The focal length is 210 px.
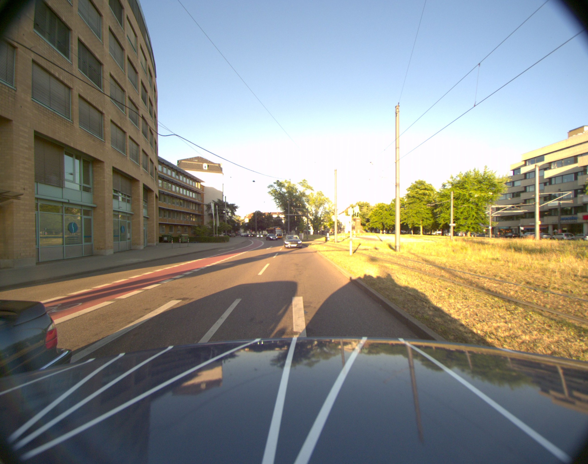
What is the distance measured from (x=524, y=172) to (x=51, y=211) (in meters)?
99.7

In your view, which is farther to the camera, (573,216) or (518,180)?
(518,180)

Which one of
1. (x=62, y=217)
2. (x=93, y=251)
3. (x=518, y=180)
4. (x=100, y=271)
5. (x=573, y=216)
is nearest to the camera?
(x=100, y=271)

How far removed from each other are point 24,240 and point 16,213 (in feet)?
4.32

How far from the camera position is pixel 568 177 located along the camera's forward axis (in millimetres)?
52715

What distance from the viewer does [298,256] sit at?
47.5 feet

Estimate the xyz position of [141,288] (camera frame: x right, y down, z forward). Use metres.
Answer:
(-5.14, 1.80, 6.92)

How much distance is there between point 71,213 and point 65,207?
287 centimetres

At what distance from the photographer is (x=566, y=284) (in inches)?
253

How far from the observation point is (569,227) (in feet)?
173

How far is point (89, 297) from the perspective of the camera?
5986 millimetres

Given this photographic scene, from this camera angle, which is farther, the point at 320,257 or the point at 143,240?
the point at 143,240

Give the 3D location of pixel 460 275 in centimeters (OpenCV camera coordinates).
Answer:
(642, 160, 802)

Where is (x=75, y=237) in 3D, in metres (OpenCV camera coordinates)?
(-14.18, 0.21, 13.35)

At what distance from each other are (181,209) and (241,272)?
153 feet

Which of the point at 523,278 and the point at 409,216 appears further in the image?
the point at 409,216

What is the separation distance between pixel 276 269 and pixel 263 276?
1.49m

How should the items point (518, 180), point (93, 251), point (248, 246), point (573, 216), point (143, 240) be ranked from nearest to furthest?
1. point (93, 251)
2. point (143, 240)
3. point (248, 246)
4. point (573, 216)
5. point (518, 180)

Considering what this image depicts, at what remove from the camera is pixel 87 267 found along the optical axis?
10.8 metres

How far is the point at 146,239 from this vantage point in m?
24.9

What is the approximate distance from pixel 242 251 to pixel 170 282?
13.4 m

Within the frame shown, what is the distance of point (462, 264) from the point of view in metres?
10.3

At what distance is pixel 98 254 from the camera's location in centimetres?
1484
